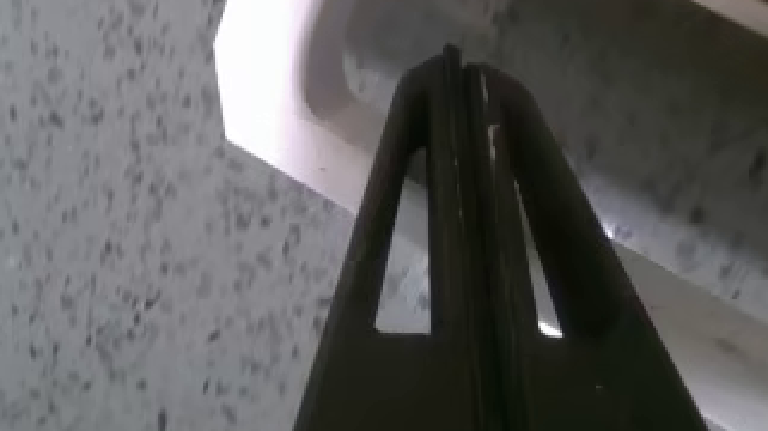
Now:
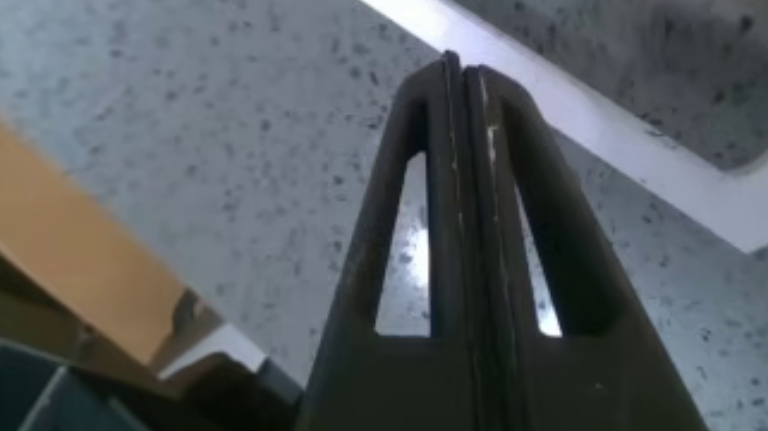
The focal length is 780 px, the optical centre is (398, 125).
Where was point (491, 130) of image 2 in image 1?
on the gripper
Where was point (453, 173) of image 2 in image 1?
on the gripper
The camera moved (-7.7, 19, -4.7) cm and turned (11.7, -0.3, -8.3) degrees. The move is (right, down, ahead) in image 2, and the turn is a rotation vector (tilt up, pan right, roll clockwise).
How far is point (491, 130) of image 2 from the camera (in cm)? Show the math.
Same point in image 1: it moves with the camera, so can't triangulate
Depth ~ 10.2 cm
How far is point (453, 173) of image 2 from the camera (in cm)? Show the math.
Same point in image 1: it moves with the camera, so can't triangulate
Depth ~ 9.5 cm
